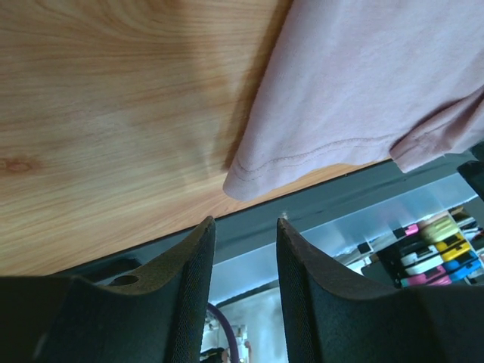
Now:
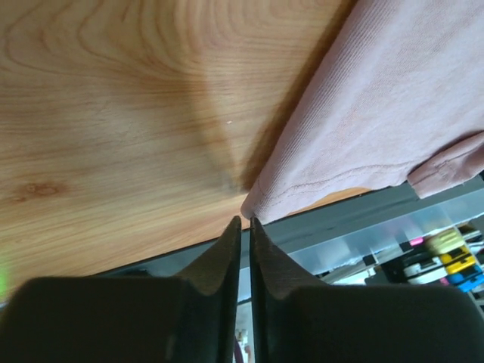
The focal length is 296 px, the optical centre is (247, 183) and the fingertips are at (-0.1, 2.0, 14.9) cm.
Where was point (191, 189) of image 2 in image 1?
[170, 166]
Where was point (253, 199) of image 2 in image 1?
[233, 175]
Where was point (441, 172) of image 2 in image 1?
[421, 145]
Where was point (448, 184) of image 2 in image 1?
[429, 157]
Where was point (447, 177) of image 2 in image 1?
[427, 149]
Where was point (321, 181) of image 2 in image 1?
[300, 154]
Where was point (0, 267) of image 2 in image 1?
out of view
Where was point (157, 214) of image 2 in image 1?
[139, 195]
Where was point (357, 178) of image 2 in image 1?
[338, 153]
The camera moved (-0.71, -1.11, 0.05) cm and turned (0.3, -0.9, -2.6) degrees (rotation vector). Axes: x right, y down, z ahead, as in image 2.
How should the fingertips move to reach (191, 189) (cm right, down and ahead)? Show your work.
In image 1: (170, 166)
Lens distortion: small
With the camera's turn undone = (170, 166) rotated by (-0.3, 0.9, 2.6) degrees = (176, 164)
Parallax in y = 164 - 189 = -25 px
Pixels from centre = 164 - 183 = -19 px
Depth = (focal length × move down - pixels from centre × move ahead) / parallax = (296 × (-1.11) - (-19) × 0.05) / (-25) = (-328.56 - (-0.95)) / (-25) = -327.61 / (-25) = 13.1 cm
Right of the camera = (x - centre x) × depth / focal length = (191 - 247) × 13.1 / 296 = -2.5 cm
Down from the camera = (y - centre y) × depth / focal length = (189 - 183) × 13.1 / 296 = 0.3 cm
From the fingertips = (right, down, depth) - fingertips = (-2.5, 0.3, 13.1) - (-0.1, 2.0, 14.9) = (-2.4, -1.7, -1.8) cm
Between the fingers? no
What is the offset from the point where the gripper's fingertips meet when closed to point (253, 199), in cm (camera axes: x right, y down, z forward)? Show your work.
In image 1: (233, 175)
Lens distortion: small
With the camera's turn undone = (233, 175) rotated by (-0.3, 0.9, 2.6) degrees = (238, 176)
Parallax in y = 176 - 199 = -23 px
Pixels from centre = 176 - 183 = -7 px
Depth = (focal length × move down - pixels from centre × move ahead) / parallax = (296 × (-1.11) - (-7) × 0.05) / (-23) = (-328.56 - (-0.35)) / (-23) = -328.21 / (-23) = 14.3 cm
Right of the camera = (x - centre x) × depth / focal length = (253 - 247) × 14.3 / 296 = 0.3 cm
Down from the camera = (y - centre y) × depth / focal length = (199 - 183) × 14.3 / 296 = 0.8 cm
From the fingertips = (right, down, depth) - fingertips = (0.3, 0.8, 14.3) - (-0.1, 2.0, 14.9) = (0.4, -1.2, -0.6) cm
Between the fingers? maybe
